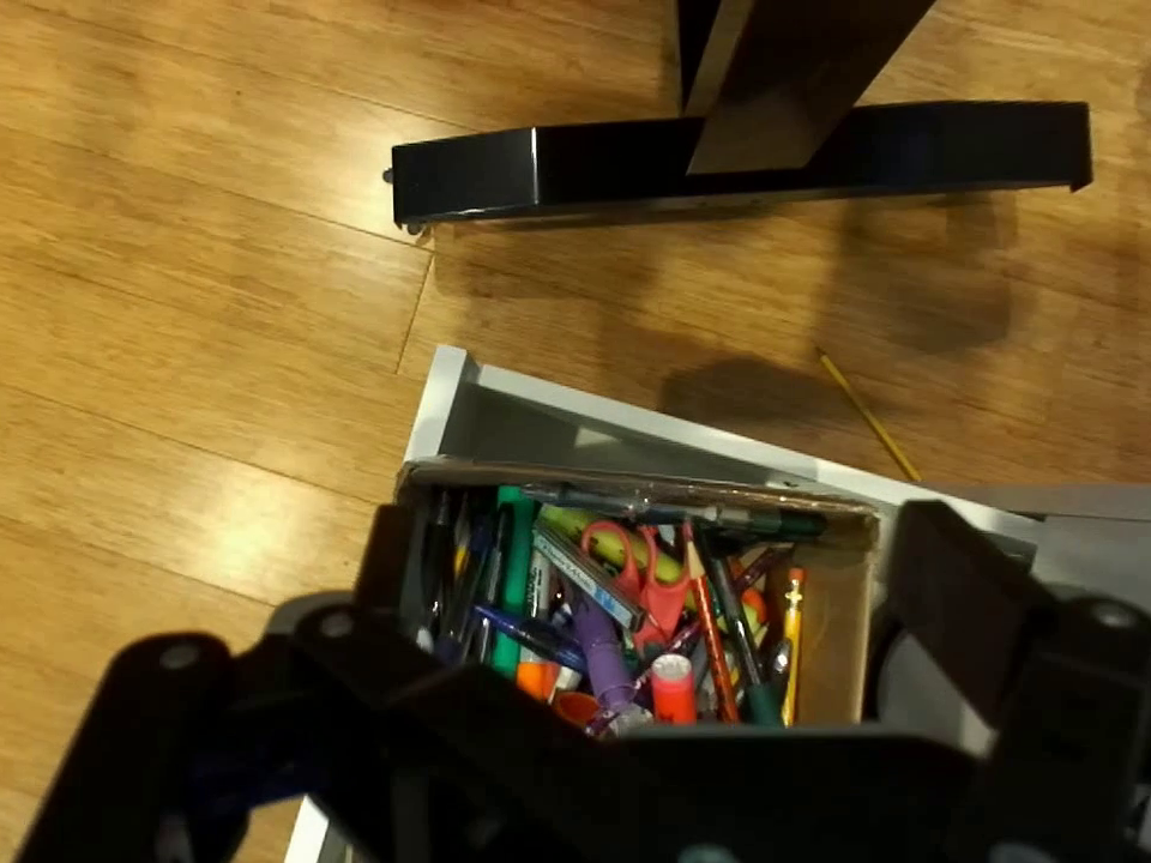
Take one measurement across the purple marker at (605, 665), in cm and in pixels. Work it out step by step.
Actual size ~ 5.4 cm
Edge pixels: (584, 593), (619, 709)
Apparent size = sqrt((619 - 584)**2 + (709 - 593)**2) = 121 px
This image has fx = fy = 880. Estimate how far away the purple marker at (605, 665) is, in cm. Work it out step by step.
Distance from the camera = focal length * actual size / apparent size = 880 * 5.4 / 121 = 39.3 cm
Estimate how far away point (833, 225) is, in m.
0.909
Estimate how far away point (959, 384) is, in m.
0.886
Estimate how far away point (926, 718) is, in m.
0.547
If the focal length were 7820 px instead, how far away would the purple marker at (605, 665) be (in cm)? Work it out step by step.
Distance from the camera = focal length * actual size / apparent size = 7820 * 5.4 / 121 = 349.0 cm
